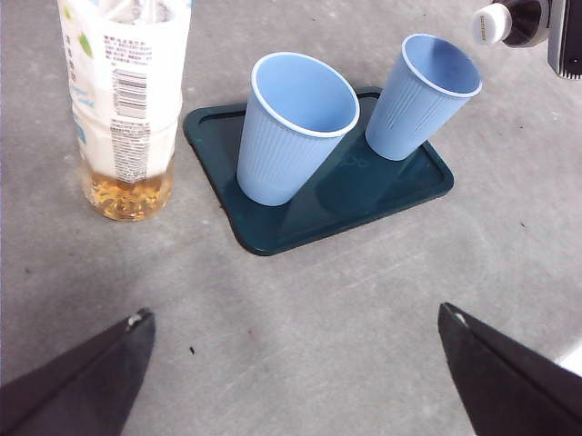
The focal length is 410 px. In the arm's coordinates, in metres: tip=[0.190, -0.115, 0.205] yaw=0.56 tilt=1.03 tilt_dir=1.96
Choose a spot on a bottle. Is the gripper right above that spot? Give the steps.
Bottle: pixel (518, 23)
Spot straight below the gripper: (218, 434)
Error right in the picture: about 0.198 m
Error up in the picture: about 0.296 m
Picture right, in the arm's axes = (cos(yaw), sin(yaw)) = (cos(0.56), sin(0.56)) = (0.847, 0.531)
Picture up, in the arm's axes = (-sin(yaw), cos(yaw)) = (-0.531, 0.847)
Move = error right * picture right + error up * picture up = 0.198 * (0.847, 0.531) + 0.296 * (-0.531, 0.847) = (0.011, 0.356) m
Target = tip + move = (0.190, -0.115) + (0.011, 0.356) = (0.201, 0.241) m
Length of the move = sqrt(0.011^2 + 0.356^2) = 0.356 m
Lined up (within 0.02 m)? 0.356 >= 0.02, so no
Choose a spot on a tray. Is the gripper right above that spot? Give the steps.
Tray: pixel (358, 186)
Spot straight below the gripper: (218, 434)
Error right in the picture: about 0.114 m
Error up in the picture: about 0.229 m
Picture right, in the arm's axes = (cos(yaw), sin(yaw)) = (cos(0.56), sin(0.56)) = (0.847, 0.531)
Picture up, in the arm's axes = (-sin(yaw), cos(yaw)) = (-0.531, 0.847)
Move = error right * picture right + error up * picture up = 0.114 * (0.847, 0.531) + 0.229 * (-0.531, 0.847) = (-0.025, 0.254) m
Target = tip + move = (0.190, -0.115) + (-0.025, 0.254) = (0.165, 0.139) m
Length of the move = sqrt((-0.025)^2 + 0.254^2) = 0.255 m
Lined up (within 0.02 m)? 0.255 >= 0.02, so no
